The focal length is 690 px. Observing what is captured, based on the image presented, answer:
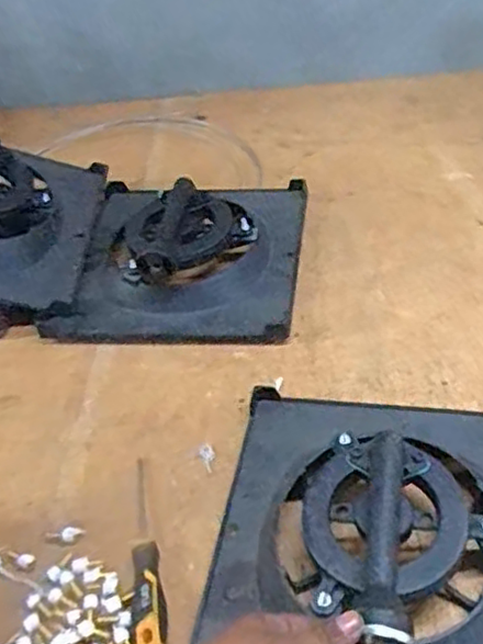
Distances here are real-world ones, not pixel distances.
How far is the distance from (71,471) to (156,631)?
0.670 feet

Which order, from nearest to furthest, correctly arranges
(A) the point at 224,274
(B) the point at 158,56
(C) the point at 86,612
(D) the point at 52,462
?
(C) the point at 86,612, (D) the point at 52,462, (A) the point at 224,274, (B) the point at 158,56

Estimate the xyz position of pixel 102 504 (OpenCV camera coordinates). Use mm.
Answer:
(-130, 172, 698)

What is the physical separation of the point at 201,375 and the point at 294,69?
29.96 inches

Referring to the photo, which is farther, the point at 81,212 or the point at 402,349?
the point at 81,212

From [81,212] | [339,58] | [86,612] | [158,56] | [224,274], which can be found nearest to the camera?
[86,612]

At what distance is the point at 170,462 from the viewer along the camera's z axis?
72.2cm

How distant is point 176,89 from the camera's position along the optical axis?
140.3cm

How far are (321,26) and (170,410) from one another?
32.24 inches

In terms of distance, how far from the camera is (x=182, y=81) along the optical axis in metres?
1.396

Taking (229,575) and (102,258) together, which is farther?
(102,258)

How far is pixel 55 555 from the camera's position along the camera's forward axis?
66.8 cm

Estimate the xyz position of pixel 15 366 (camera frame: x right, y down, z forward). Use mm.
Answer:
(-257, 49, 839)

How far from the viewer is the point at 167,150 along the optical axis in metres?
1.150

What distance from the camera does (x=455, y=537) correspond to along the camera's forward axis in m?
0.553

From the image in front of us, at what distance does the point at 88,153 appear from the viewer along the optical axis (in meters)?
1.187

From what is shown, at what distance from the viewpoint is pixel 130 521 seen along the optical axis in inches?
26.75

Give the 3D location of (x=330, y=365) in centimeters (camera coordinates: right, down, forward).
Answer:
(10.2, 4.8, 77.5)

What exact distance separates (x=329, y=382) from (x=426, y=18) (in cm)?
77.1

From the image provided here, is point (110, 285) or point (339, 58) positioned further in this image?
point (339, 58)

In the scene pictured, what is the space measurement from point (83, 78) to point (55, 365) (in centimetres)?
87.2

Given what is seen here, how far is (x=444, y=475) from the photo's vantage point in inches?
23.16

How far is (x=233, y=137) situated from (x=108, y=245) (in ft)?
1.133
